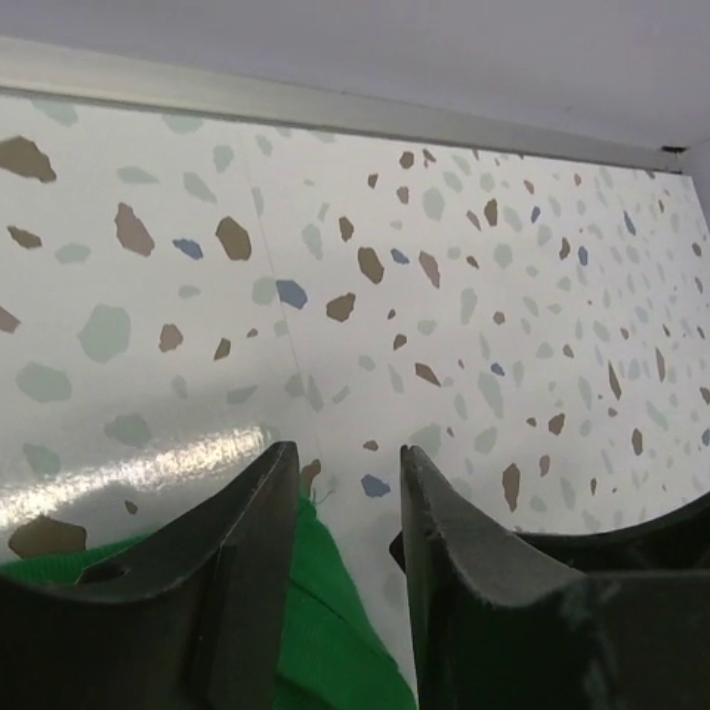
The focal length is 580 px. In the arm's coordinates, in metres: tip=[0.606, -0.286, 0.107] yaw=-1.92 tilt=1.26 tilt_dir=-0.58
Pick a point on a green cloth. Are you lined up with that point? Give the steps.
Green cloth: pixel (335, 666)
Where the gripper would land if lowered vertically: (221, 487)
Gap right in the image ≈ 0.041 m
Gap up in the image ≈ -0.061 m
Image right, in the arm's axes = (cos(yaw), sin(yaw)) = (cos(-1.92), sin(-1.92)) = (-0.342, -0.940)
Image up, in the arm's axes = (-sin(yaw), cos(yaw)) = (0.940, -0.342)
Move = gap right × image right + gap up × image up = 0.041 × (-0.342, -0.940) + (-0.061) × (0.940, -0.342) = (-0.071, -0.018) m
Target = tip + move = (0.606, -0.286) + (-0.071, -0.018) = (0.535, -0.304) m
Length of the move = √((-0.071)² + (-0.018)²) = 0.073 m
Lined up (within 0.02 m)? 0.073 ≥ 0.02, so no
